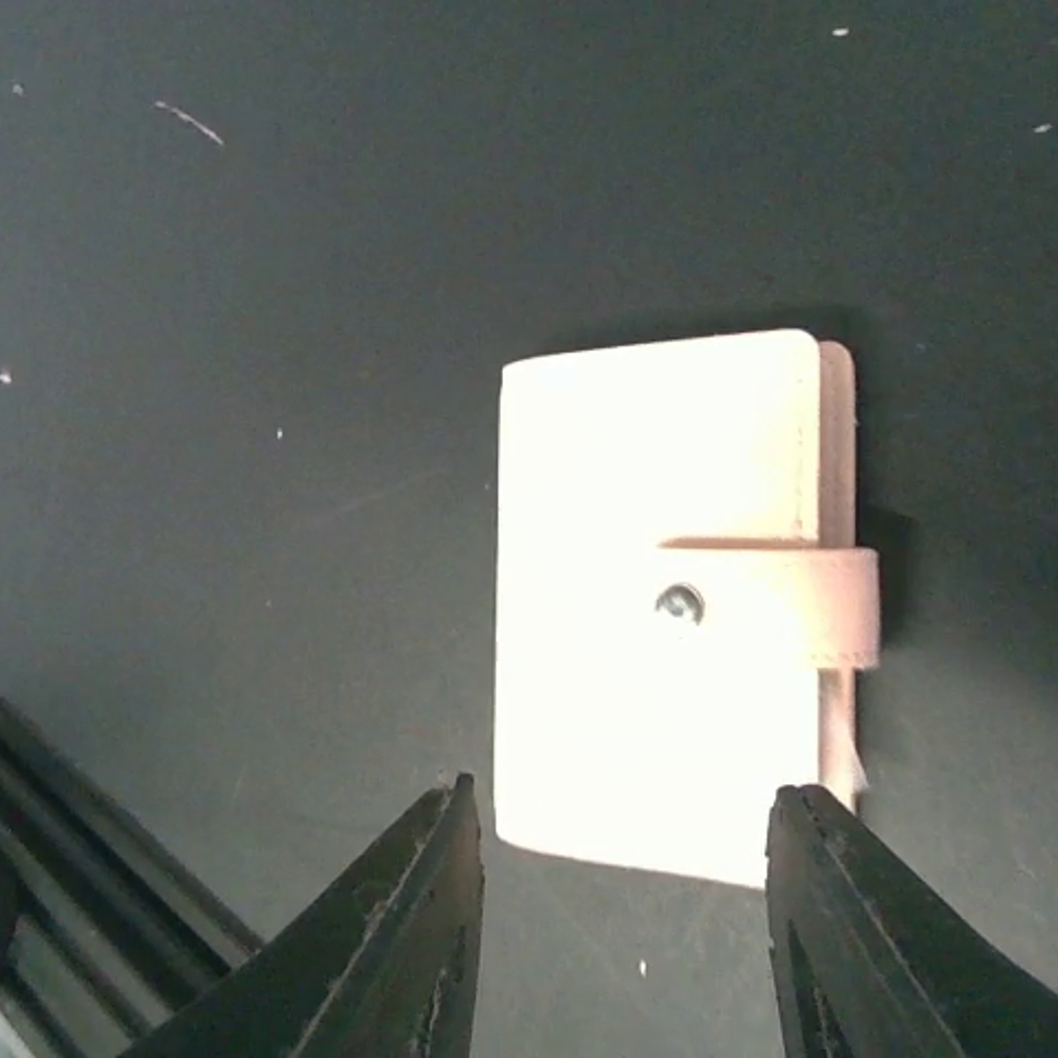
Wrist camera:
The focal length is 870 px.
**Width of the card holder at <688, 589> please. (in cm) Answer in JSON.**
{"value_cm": 8}

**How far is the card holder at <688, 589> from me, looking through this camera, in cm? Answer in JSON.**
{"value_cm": 17}

